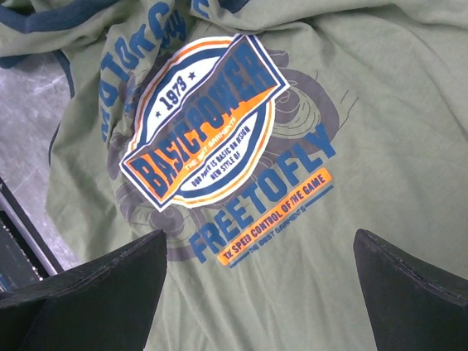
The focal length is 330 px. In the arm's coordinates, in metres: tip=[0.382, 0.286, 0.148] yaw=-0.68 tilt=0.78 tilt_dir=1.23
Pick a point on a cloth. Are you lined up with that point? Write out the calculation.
Cloth: pixel (302, 123)
Going straight down, the gripper lands at: (315, 198)
Error right in the image ~ -0.011 m
Error up in the image ~ 0.061 m
Image right, in the arm's axes = (cos(yaw), sin(yaw)) = (cos(-0.68), sin(-0.68)) = (0.778, -0.629)
Image up, in the arm's axes = (-sin(yaw), cos(yaw)) = (0.629, 0.778)
Move = error right * image right + error up * image up = -0.011 * (0.778, -0.629) + 0.061 * (0.629, 0.778) = (0.030, 0.054) m
Target = tip + move = (0.382, 0.286) + (0.030, 0.054) = (0.412, 0.340) m
Length of the move = sqrt(0.030**2 + 0.054**2) = 0.062 m
Lined up (within 0.02 m)? 0.062 >= 0.02, so no
